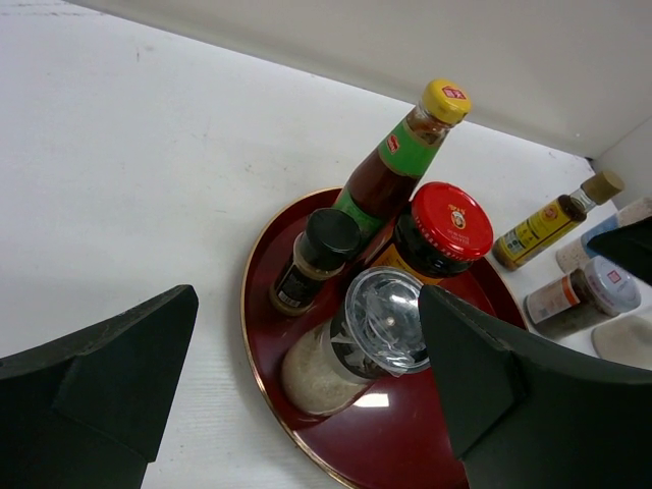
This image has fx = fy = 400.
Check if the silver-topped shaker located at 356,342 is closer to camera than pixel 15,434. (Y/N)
N
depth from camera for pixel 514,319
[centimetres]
42.4
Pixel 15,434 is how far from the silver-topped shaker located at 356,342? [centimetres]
15.9
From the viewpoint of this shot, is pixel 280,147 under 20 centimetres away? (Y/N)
N
